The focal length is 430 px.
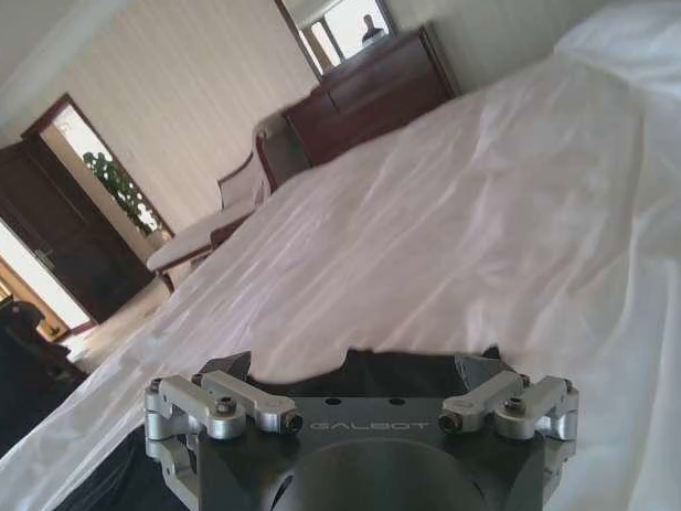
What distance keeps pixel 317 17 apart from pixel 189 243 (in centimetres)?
209.9

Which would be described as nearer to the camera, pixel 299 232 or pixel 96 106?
pixel 299 232

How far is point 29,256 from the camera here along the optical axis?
168.89 inches

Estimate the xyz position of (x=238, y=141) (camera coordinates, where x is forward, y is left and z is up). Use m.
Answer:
(3.935, 0.924, 1.033)

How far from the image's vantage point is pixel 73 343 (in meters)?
4.458

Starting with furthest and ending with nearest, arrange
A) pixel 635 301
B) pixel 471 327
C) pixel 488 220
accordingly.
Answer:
pixel 488 220 > pixel 471 327 > pixel 635 301

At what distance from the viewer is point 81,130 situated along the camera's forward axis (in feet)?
14.921

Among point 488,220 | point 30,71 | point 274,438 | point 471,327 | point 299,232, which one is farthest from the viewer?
point 30,71

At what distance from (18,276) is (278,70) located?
11.822 feet

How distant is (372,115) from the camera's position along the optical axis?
9.971ft

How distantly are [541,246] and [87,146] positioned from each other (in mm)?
5233

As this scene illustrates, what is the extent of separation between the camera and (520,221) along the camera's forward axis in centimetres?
56.4

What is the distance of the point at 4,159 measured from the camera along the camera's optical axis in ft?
14.033

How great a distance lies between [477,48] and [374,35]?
740mm

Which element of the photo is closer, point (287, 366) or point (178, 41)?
point (287, 366)

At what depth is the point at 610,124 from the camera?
2.224 ft

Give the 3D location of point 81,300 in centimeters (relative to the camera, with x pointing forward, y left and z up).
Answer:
(448.5, 273.2, -47.8)

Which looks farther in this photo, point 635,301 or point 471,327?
point 471,327

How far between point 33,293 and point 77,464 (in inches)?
194.09

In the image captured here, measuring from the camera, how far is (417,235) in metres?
0.685

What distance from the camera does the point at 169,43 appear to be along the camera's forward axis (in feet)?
11.949

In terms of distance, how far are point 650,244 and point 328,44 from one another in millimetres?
3342

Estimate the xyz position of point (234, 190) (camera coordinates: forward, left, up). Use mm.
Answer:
(4064, 996, 611)
